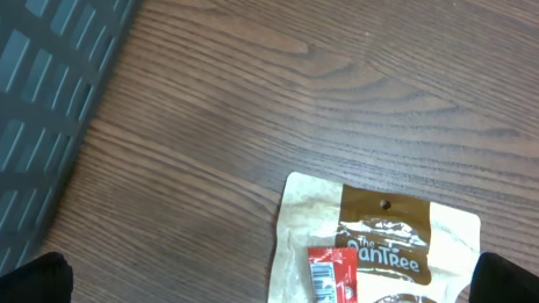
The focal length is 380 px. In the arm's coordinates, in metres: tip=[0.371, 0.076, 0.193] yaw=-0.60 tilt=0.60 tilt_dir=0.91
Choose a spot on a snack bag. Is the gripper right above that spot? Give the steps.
Snack bag: pixel (415, 238)
Where the gripper would land: (253, 222)
Gap right in the picture ~ 0.118 m
Gap up in the picture ~ -0.010 m
Picture right, in the arm's axes = (cos(yaw), sin(yaw)) = (cos(-0.60), sin(-0.60)) = (0.825, -0.565)
Picture up, in the arm's axes = (-sin(yaw), cos(yaw)) = (0.565, 0.825)
Move = gap right * picture right + gap up * picture up = 0.118 * (0.825, -0.565) + (-0.010) * (0.565, 0.825) = (0.092, -0.075) m
Goal = tip + move = (0.371, 0.076) + (0.092, -0.075) = (0.463, 0.001) m
Distance to move = sqrt(0.092**2 + (-0.075)**2) = 0.119 m
Lined up (within 0.02 m)? 0.119 >= 0.02, so no
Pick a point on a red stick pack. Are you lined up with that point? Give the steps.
Red stick pack: pixel (331, 260)
Where the gripper would land: (253, 222)
Gap right in the picture ~ 0.054 m
Gap up in the picture ~ -0.024 m
Picture right, in the arm's axes = (cos(yaw), sin(yaw)) = (cos(-0.60), sin(-0.60)) = (0.825, -0.565)
Picture up, in the arm's axes = (-sin(yaw), cos(yaw)) = (0.565, 0.825)
Move = gap right * picture right + gap up * picture up = 0.054 * (0.825, -0.565) + (-0.024) * (0.565, 0.825) = (0.031, -0.050) m
Goal = tip + move = (0.371, 0.076) + (0.031, -0.050) = (0.402, 0.026) m
Distance to move = sqrt(0.031**2 + (-0.050)**2) = 0.059 m
Lined up (within 0.02 m)? 0.059 >= 0.02, so no
